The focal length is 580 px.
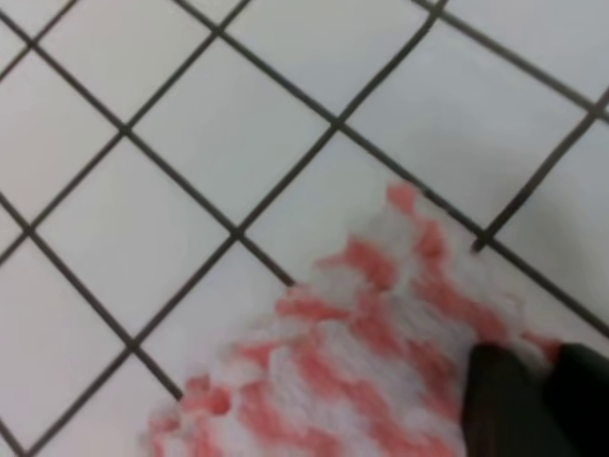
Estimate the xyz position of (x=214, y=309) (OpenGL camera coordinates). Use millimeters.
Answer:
(-20, -16, -145)

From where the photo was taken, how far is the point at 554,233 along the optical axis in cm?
13.0

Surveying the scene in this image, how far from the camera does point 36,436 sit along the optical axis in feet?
0.48

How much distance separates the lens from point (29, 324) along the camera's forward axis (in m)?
0.16

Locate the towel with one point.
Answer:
(361, 352)

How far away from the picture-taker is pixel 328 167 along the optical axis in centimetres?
14.5

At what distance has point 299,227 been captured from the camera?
0.472 feet

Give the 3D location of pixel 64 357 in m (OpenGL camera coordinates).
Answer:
(-0.060, -0.029, -0.151)

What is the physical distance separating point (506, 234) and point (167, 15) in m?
0.11

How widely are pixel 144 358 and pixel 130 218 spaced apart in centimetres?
3.7

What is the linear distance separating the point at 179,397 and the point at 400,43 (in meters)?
0.10

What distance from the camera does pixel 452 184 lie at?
0.450ft

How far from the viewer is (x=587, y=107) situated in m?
0.13

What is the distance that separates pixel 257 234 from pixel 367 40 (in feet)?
0.19

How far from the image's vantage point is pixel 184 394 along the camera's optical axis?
14.4 centimetres
